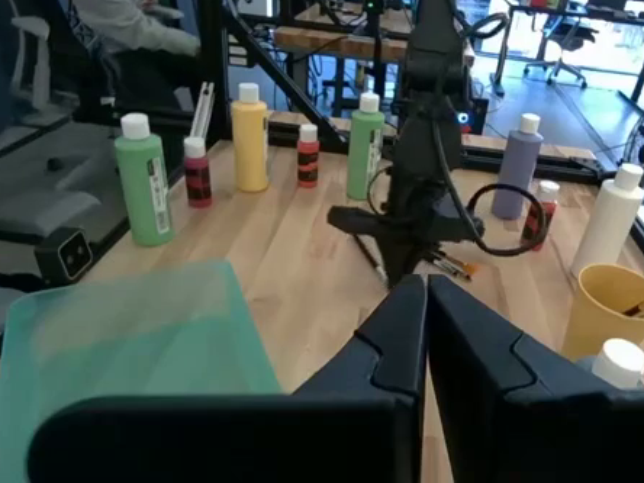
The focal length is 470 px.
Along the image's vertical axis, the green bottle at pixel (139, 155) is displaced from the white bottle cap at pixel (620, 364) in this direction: up.
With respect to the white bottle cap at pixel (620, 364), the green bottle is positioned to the left in the frame.
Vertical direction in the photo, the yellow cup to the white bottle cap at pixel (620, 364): down.
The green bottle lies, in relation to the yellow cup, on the left side of it in the image.
